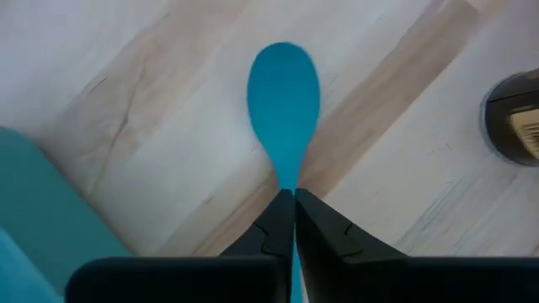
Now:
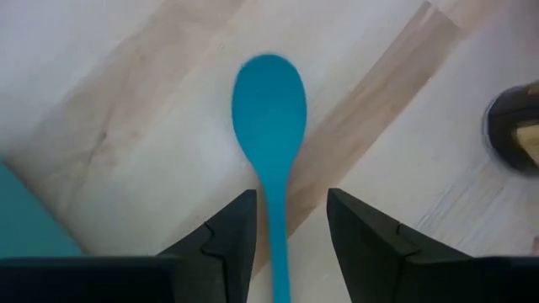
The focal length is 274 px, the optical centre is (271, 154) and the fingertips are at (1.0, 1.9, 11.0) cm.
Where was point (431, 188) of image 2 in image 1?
[437, 179]
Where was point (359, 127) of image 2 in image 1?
[371, 115]
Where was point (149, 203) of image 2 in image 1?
[169, 186]
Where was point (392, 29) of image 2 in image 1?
[410, 15]
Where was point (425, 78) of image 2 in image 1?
[442, 66]
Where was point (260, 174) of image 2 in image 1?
[274, 160]
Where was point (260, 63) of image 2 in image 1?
[275, 51]
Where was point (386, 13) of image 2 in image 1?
out of view
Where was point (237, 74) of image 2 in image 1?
[253, 63]
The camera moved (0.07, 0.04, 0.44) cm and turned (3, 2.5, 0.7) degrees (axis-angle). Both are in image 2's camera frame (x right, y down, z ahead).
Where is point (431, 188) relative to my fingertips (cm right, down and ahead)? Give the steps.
Match in image 1: (437, 179)
Lens distortion: small
Corrected for the turn = (437, 179) rotated by (-3, -2.5, -0.7) degrees = (422, 191)
Disparity in x = 422 - 431 = -9 px, too small to triangulate
Depth by eye ≈ 13.9 cm
Right of the camera = (x - centre x) × depth / focal length = (431 - 271) × 13.9 / 274 = 8.1 cm
Down from the camera = (y - centre y) × depth / focal length = (188 - 154) × 13.9 / 274 = 1.7 cm
From the fingertips = (right, down, depth) - fingertips = (8.1, 1.7, 13.9) - (1.0, 1.9, 11.0) = (7.1, -0.2, 2.9) cm
Between the fingers? no
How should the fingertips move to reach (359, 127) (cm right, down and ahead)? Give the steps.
Match in image 1: (371, 115)
Lens distortion: small
Corrected for the turn = (371, 115) rotated by (-3, -2.5, -0.7) degrees = (357, 129)
Disparity in x = 357 - 359 = -2 px, too small to triangulate
Depth by eye ≈ 14.1 cm
Right of the camera = (x - centre x) × depth / focal length = (359 - 271) × 14.1 / 274 = 4.5 cm
Down from the camera = (y - centre y) × depth / focal length = (127 - 154) × 14.1 / 274 = -1.4 cm
From the fingertips = (right, down, depth) - fingertips = (4.5, -1.4, 14.1) - (1.0, 1.9, 11.0) = (3.5, -3.3, 3.1) cm
Between the fingers? no
